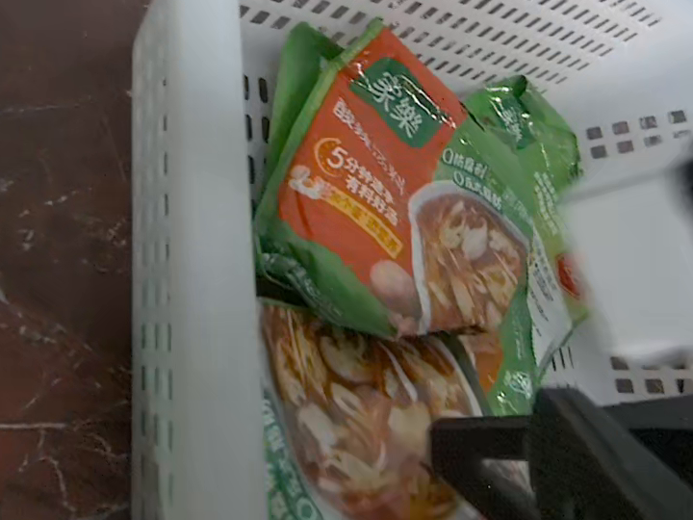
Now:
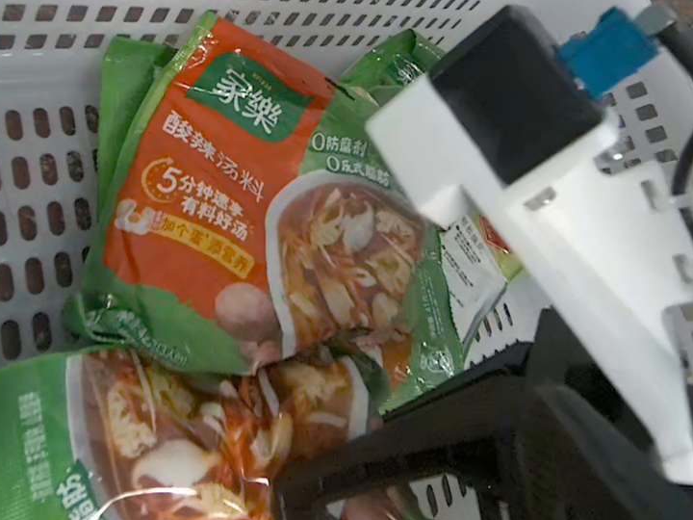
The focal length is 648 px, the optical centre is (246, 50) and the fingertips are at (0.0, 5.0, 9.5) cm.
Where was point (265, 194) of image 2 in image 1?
[406, 190]
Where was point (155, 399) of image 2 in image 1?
[302, 362]
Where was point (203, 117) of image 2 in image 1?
[362, 110]
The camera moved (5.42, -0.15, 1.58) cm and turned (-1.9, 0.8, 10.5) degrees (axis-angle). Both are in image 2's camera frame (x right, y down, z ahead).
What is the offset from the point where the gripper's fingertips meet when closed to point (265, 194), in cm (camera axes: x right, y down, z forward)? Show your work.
Match in image 1: (406, 190)
Lens distortion: small
With the camera's turn undone = (406, 190) rotated by (1.9, -0.8, -10.5) degrees = (416, 137)
Shift in x = 416 − 265 = 151 px
Pixels from centre = 416 − 246 = 170 px
Depth = (focal length × move right − pixels from centre × move ahead) ÷ shift = (648 × 5.42 − 170 × 1.58) ÷ 151 = (3512.16 − 268.6) ÷ 151 = 3243.56 ÷ 151 = 21.5 cm
Right of the camera ≈ 0.6 cm
Down from the camera ≈ 4.5 cm
From the fingertips = (right, down, depth) − fingertips = (0.6, 4.5, 21.5) − (0.0, 5.0, 9.5) = (0.6, -0.5, 12.0) cm
Is that point where the fingertips would close? no
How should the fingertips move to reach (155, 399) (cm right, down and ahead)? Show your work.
Match in image 1: (302, 362)
Lens distortion: small
With the camera's turn undone = (302, 362) rotated by (1.9, -0.8, -10.5) degrees = (345, 321)
Shift in x = 345 − 155 = 190 px
Pixels from centre = 345 − 246 = 99 px
Depth = (focal length × move right − pixels from centre × move ahead) ÷ shift = (648 × 5.42 − 99 × 1.58) ÷ 190 = (3512.16 − 156.42) ÷ 190 = 3355.74 ÷ 190 = 17.7 cm
Right of the camera ≈ -2.5 cm
Down from the camera ≈ 9.0 cm
From the fingertips = (right, down, depth) − fingertips = (-2.5, 9.0, 17.7) − (0.0, 5.0, 9.5) = (-2.5, 4.0, 8.2) cm
Is that point where the fingertips would close? no
